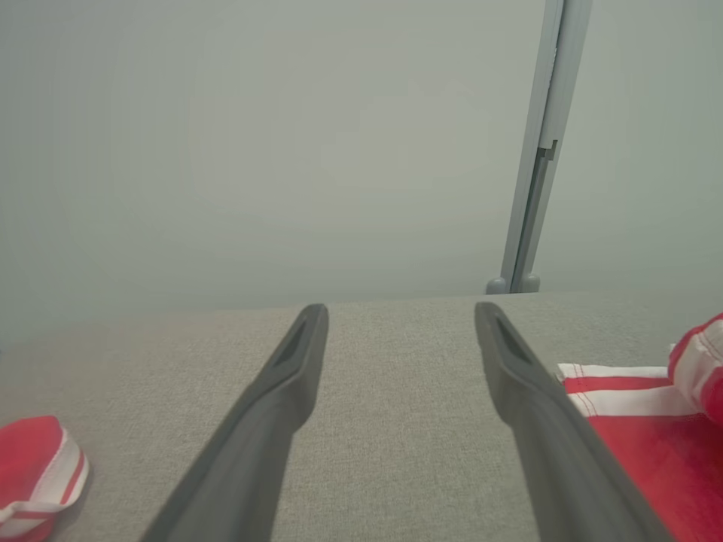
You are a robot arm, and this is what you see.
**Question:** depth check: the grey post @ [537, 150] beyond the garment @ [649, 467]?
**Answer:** yes

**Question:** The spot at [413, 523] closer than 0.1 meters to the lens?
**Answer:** no

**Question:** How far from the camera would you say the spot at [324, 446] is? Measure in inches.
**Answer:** around 9.4 inches

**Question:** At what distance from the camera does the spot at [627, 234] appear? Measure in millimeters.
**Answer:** around 698 millimeters

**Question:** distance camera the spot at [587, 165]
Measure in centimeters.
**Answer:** around 63.6 centimeters

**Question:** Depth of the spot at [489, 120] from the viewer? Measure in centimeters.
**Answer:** around 59.5 centimeters

